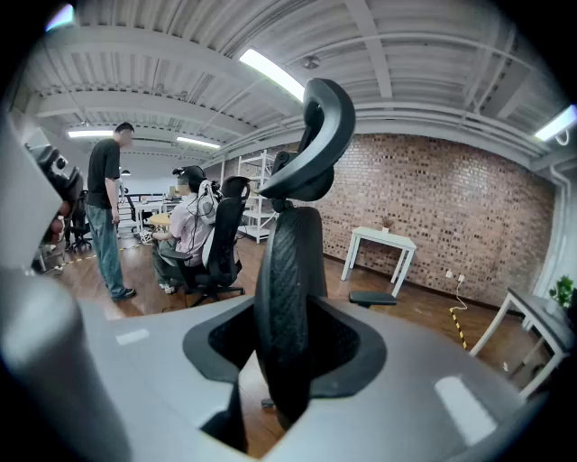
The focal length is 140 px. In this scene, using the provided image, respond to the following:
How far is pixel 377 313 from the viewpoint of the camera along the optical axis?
63 mm

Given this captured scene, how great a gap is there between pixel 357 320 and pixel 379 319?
0.012m

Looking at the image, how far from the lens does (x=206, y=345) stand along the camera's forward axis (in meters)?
0.037

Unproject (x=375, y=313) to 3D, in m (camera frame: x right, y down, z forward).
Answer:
(0.050, 0.049, 0.063)

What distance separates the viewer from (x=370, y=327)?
51 millimetres

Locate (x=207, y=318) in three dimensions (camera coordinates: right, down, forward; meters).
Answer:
(-0.041, 0.046, 0.055)

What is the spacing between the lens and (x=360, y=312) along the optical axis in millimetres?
66

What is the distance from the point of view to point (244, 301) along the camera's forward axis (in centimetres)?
8.4

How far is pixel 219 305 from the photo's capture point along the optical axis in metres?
0.072

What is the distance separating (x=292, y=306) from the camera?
73 millimetres

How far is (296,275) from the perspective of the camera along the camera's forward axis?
0.273 ft

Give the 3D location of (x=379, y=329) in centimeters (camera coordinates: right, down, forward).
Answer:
(4.2, 4.7, 4.7)

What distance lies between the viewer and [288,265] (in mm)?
86
